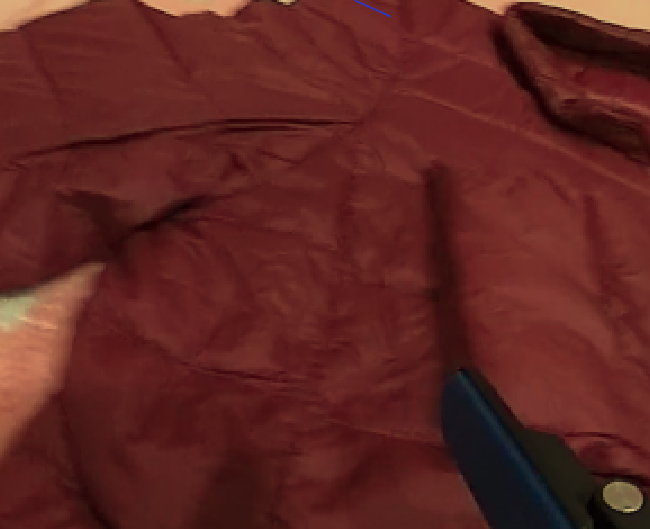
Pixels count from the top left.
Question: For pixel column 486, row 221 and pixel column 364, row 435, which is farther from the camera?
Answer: pixel column 486, row 221

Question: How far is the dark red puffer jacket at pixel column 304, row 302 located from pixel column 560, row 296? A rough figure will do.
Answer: 4 inches

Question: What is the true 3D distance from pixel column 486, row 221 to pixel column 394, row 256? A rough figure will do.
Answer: 2 inches

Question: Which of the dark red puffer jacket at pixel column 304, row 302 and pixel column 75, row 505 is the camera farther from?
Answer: the dark red puffer jacket at pixel column 304, row 302

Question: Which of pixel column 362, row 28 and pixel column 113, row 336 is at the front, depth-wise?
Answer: pixel column 113, row 336

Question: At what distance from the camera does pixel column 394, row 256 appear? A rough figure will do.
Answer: 9 inches

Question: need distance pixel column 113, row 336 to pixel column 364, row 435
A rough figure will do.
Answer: 3 inches

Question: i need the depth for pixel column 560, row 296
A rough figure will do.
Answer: 9 inches

